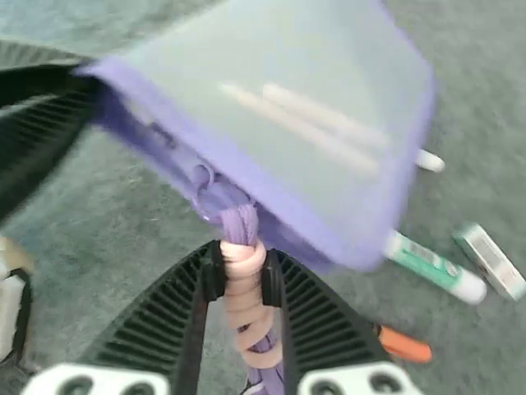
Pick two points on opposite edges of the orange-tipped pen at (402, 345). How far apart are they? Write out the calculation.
Actual size ≈ 1.6 cm
Edge pixels: (398, 356), (407, 336)
Size in the image = √((407 - 398)² + (356 - 336)²) = 22 px
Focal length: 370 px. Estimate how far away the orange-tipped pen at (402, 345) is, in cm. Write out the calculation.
Distance from the camera = focal length × actual size / size in the image = 370 × 1.6 / 22 = 26.9 cm
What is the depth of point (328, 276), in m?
0.272
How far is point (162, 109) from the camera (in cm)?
12.6
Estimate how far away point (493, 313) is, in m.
0.278
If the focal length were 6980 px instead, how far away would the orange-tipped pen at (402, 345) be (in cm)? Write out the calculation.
Distance from the camera = focal length × actual size / size in the image = 6980 × 1.6 / 22 = 507.6 cm
